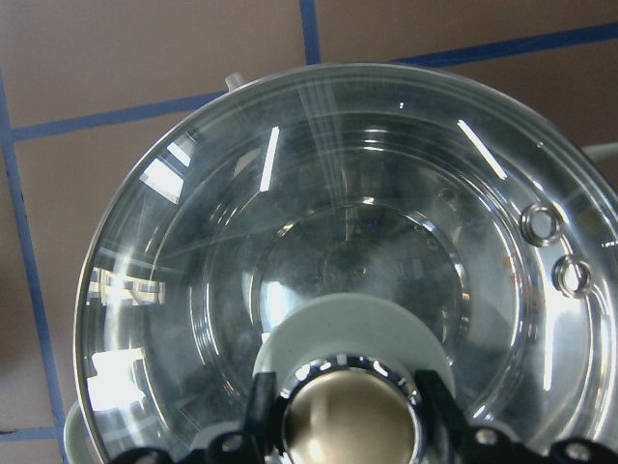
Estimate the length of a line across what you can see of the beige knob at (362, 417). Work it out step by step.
True span ≈ 3.6 cm
Endpoints: (287, 417), (410, 417)
Span in the image = 410 - 287 = 123 px
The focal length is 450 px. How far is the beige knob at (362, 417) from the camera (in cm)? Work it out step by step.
Depth = focal length · true span / span in the image = 450 · 3.6 / 123 = 13.2 cm
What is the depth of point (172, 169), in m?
0.206
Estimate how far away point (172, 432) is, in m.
0.225
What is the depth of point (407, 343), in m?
0.154
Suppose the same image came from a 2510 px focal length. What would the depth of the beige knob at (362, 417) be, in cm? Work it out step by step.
Depth = focal length · true span / span in the image = 2510 · 3.6 / 123 = 73.5 cm
